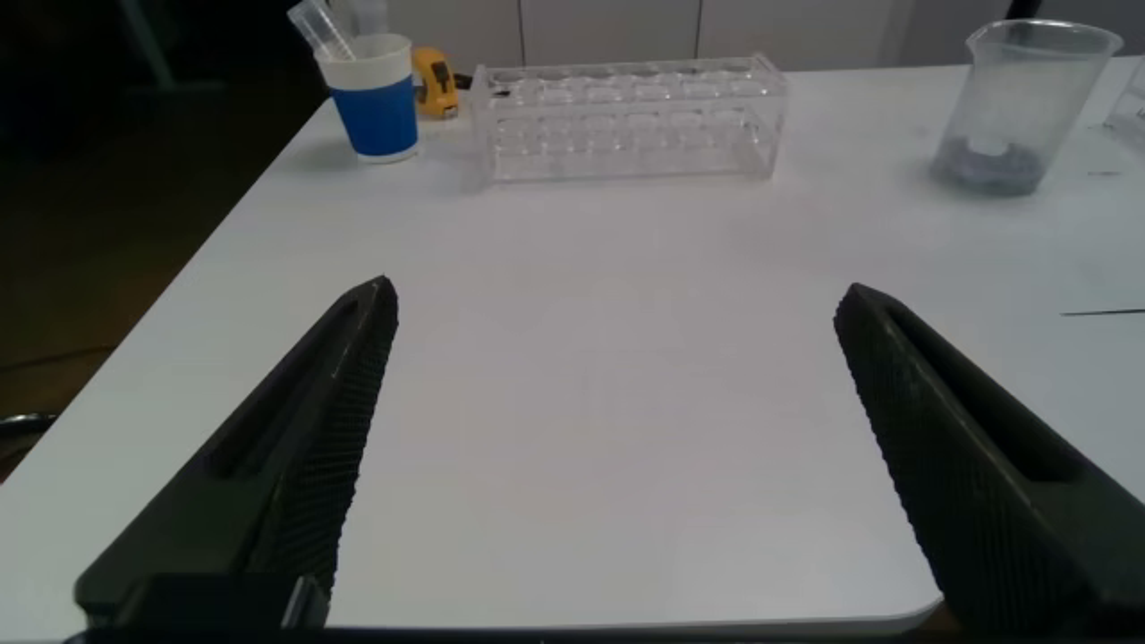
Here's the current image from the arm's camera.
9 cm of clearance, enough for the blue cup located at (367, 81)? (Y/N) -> Y
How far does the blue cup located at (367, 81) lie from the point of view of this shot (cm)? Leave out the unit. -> 46.2
